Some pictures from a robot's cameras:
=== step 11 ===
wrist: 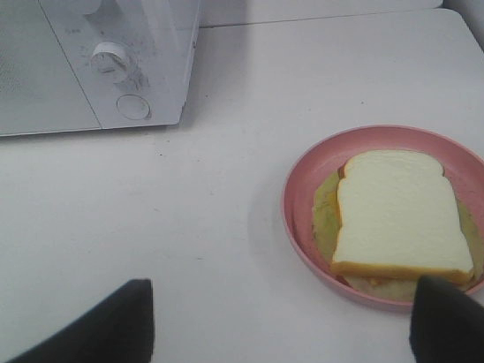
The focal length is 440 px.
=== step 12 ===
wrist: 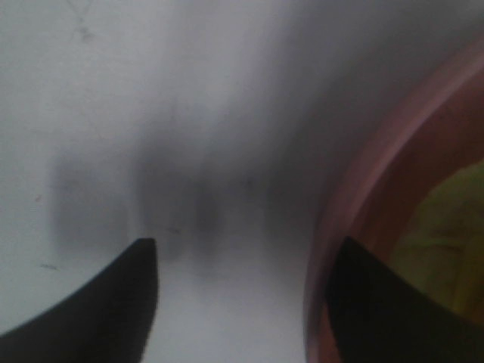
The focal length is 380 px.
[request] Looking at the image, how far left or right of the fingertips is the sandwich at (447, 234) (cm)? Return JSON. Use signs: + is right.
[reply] {"right_cm": 6.1}
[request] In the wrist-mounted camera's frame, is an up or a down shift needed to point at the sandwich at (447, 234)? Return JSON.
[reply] {"result": "up"}
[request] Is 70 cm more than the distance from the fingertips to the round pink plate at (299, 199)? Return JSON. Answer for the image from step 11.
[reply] {"result": true}
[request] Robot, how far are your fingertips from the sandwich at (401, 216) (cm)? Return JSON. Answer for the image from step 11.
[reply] {"result_cm": 27.1}
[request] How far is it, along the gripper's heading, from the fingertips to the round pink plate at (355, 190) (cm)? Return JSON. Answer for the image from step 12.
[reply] {"result_cm": 0.9}
